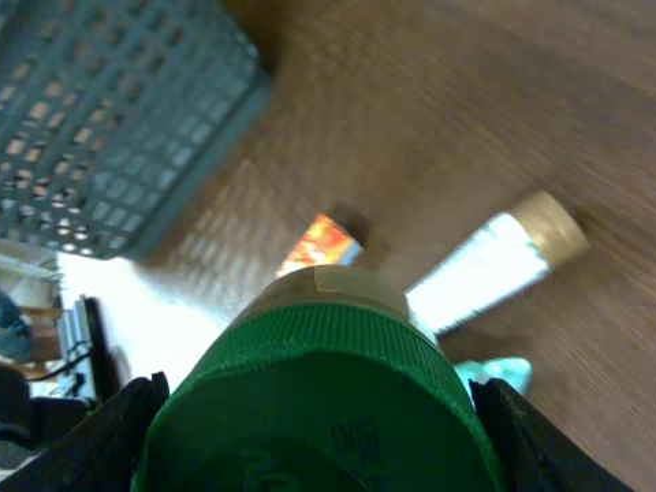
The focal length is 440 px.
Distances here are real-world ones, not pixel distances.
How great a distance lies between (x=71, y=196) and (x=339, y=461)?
20.77 inches

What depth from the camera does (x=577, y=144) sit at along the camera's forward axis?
13.31 inches

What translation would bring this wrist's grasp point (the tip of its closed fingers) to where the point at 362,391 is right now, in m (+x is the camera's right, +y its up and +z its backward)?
(0.009, 0.012, 0.026)

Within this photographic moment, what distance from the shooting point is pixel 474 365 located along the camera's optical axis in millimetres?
307

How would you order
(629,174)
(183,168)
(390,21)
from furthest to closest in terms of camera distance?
1. (183,168)
2. (390,21)
3. (629,174)

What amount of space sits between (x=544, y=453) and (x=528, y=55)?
0.403 metres

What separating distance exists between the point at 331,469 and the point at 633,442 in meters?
0.273

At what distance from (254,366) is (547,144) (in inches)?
13.74

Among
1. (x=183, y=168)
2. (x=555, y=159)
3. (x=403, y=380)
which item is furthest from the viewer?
(x=183, y=168)

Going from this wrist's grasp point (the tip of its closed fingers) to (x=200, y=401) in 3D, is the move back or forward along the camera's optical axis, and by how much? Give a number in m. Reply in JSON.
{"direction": "back", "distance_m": 0.024}

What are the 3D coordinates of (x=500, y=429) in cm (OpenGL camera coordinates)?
(2.9, -3.1, -7.6)

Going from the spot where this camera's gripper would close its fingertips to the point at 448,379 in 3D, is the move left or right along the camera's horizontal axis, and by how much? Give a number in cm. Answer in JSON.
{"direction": "right", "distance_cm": 2.5}

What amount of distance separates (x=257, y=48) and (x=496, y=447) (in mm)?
658

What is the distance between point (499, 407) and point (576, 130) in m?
0.330

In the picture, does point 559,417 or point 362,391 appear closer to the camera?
point 362,391

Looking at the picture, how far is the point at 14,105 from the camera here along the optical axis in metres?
0.403

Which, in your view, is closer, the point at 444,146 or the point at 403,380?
the point at 403,380

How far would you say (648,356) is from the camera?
0.890ft

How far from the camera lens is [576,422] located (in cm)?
28.0

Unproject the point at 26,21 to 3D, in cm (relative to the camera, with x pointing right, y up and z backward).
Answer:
(-25.9, 19.3, -36.7)

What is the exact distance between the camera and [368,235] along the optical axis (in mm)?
415

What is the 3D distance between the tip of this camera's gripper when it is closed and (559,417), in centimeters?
25.4

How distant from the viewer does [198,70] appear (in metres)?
0.486

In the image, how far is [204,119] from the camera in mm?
535

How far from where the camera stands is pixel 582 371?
0.941 feet

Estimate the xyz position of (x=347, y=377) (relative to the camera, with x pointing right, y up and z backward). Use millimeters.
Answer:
(3, -21, -69)

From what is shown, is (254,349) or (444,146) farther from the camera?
(444,146)
